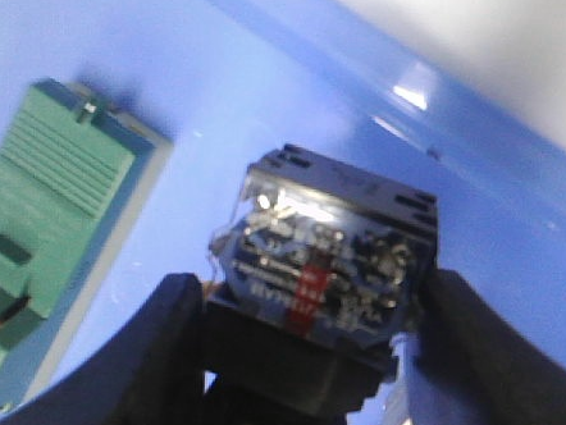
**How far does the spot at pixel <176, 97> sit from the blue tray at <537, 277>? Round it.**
14 cm

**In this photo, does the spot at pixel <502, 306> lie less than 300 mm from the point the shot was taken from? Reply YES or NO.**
YES

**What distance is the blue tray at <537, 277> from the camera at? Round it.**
20 cm

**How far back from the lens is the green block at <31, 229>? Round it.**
21 cm

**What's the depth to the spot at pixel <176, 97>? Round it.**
22 cm

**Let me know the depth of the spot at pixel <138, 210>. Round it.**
23 cm

